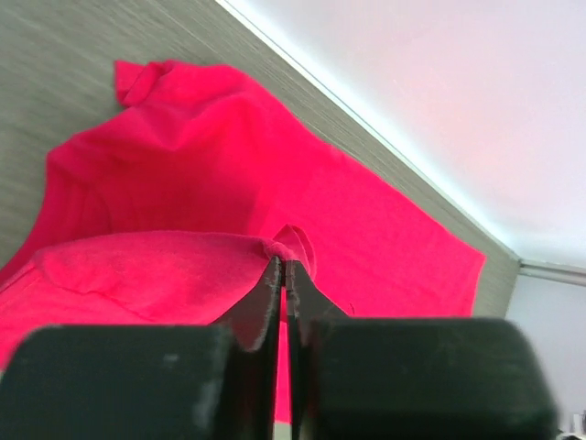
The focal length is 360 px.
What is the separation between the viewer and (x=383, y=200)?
474 millimetres

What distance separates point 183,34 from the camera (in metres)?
0.318

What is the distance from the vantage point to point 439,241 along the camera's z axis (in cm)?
55.3

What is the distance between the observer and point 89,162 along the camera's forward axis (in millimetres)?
270

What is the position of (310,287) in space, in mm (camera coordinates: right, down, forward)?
(5, 20, 108)

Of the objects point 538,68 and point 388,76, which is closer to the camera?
point 538,68

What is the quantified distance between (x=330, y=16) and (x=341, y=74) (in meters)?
0.079

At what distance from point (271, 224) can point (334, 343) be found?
346 millimetres

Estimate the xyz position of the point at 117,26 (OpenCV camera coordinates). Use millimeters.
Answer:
(-143, -159, 288)

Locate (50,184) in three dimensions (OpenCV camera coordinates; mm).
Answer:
(-182, -28, 267)

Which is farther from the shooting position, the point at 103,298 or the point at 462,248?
the point at 462,248

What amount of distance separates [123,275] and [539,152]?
0.427 metres

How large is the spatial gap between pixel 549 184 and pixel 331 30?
33.2 centimetres

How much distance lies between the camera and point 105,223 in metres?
0.289

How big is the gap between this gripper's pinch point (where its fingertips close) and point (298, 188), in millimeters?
252

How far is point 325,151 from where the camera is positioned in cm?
41.0

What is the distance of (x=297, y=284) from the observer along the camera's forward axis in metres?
0.110

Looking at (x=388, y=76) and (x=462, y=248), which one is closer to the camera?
(x=388, y=76)

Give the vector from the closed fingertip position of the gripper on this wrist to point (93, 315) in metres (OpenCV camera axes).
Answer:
(-0.141, 0.049, 0.108)

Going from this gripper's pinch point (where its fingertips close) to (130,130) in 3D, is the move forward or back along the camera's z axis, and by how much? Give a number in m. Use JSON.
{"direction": "forward", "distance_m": 0.120}

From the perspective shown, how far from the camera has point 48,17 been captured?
26.2cm

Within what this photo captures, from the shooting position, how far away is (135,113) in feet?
0.888

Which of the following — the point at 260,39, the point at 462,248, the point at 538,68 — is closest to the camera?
the point at 538,68

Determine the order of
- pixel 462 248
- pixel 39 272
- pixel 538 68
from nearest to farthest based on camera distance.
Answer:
pixel 39 272
pixel 538 68
pixel 462 248

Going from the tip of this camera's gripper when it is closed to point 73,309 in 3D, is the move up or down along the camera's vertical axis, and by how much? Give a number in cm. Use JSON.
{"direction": "down", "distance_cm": 4.4}

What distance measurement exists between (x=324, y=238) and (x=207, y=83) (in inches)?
8.28

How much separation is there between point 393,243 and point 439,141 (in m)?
0.145
